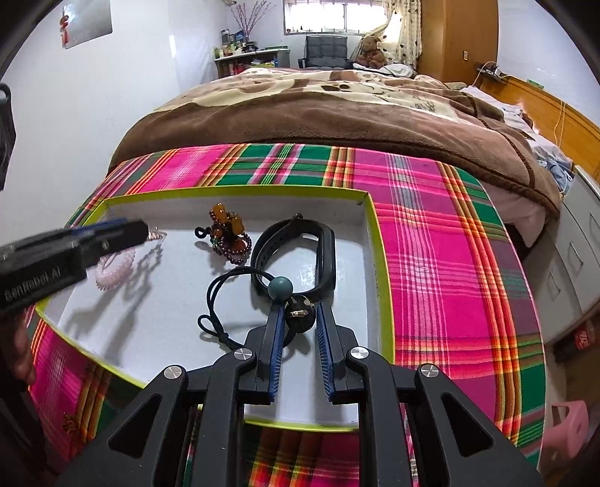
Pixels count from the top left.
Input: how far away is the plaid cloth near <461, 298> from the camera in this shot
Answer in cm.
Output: 13.4
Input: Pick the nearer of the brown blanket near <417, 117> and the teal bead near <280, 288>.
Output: teal bead
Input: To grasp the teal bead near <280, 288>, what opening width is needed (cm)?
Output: 1.3
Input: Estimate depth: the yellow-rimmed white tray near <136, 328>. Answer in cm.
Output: 12.9
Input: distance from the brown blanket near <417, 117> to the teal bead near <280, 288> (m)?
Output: 0.734
